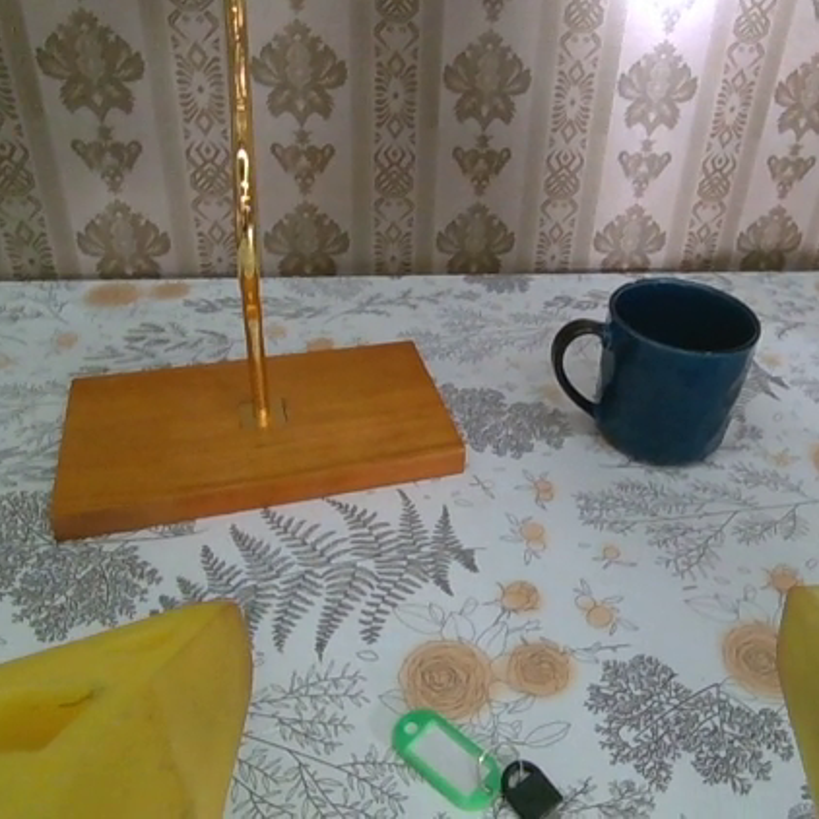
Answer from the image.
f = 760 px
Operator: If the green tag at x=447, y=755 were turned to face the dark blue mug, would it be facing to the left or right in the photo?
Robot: right
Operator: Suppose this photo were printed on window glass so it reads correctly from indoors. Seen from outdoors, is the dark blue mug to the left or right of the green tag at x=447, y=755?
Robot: left
